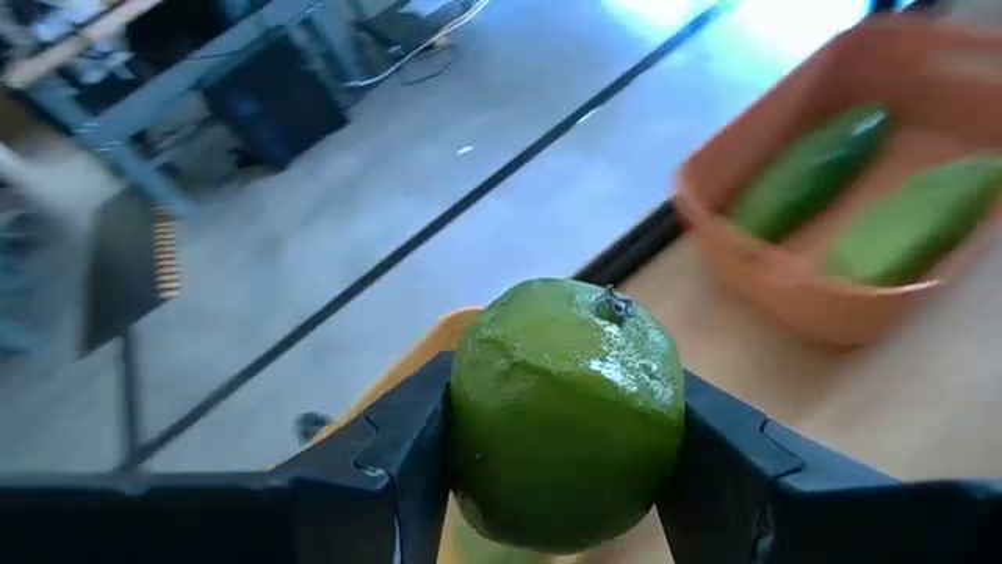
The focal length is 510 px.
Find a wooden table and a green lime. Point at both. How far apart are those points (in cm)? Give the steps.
Wooden table: at (924, 423), depth ≈ 25.9 cm
Green lime: at (564, 411), depth ≈ 7.7 cm
Gap in the image plane ≈ 21.4 cm
Depth gap = 25.9 - 7.7 = 18.2 cm
Distance = √(gap in the image plane² + depth gap²) = √(21.4² + 18.2²) = 28.1 cm
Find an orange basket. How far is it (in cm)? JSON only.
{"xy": [783, 273], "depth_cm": 26.8}
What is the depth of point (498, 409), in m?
0.079
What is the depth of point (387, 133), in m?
2.423
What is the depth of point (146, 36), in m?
2.360
